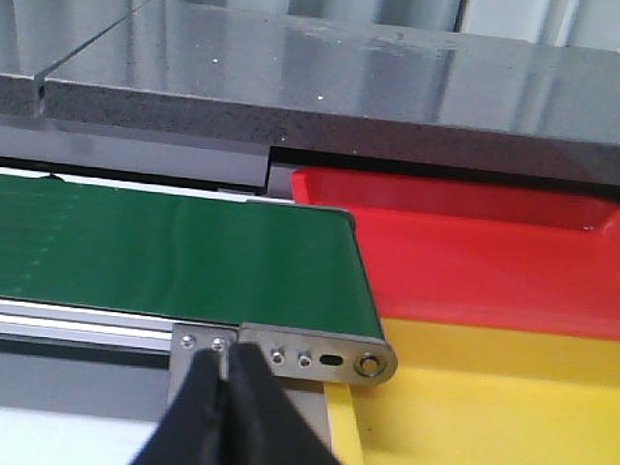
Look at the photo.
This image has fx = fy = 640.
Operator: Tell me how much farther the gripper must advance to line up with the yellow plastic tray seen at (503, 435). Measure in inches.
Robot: 8.0 inches
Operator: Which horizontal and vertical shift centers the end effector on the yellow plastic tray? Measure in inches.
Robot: 6.1 inches right, 6.7 inches down
